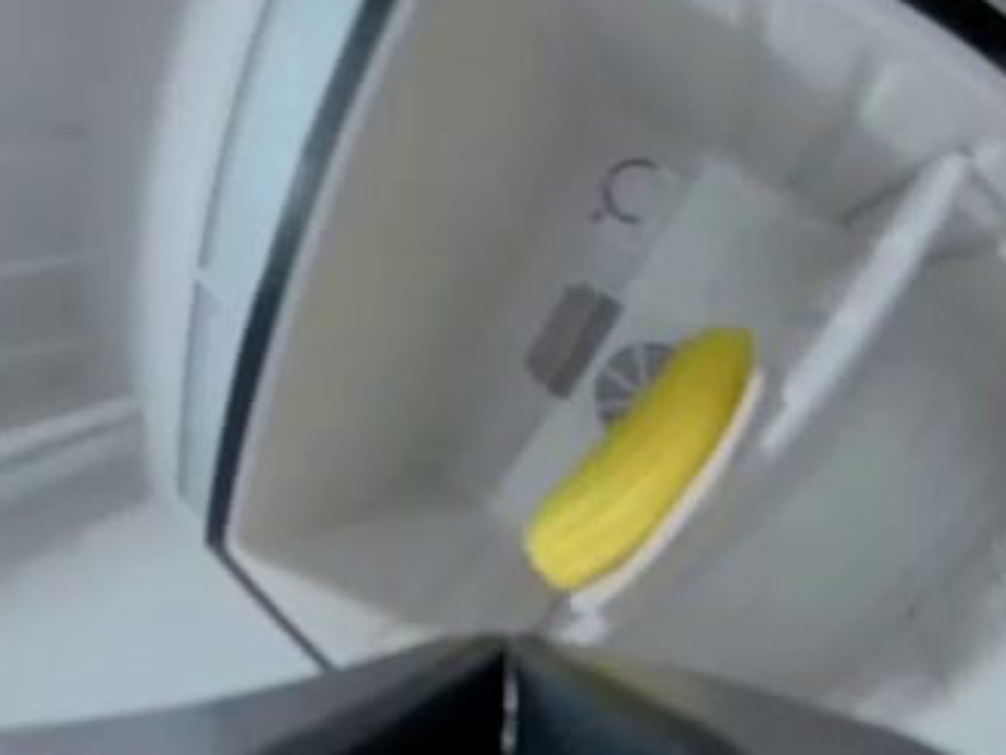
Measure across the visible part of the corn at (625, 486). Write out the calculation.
Actual size: about 14.4 cm
Endpoints: (546, 579), (752, 340)
Size in pixels = sqrt((752 - 546)^2 + (579 - 340)^2) = 316 px
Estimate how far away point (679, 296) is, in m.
0.302
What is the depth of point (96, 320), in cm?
173.0
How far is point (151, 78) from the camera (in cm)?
114.5
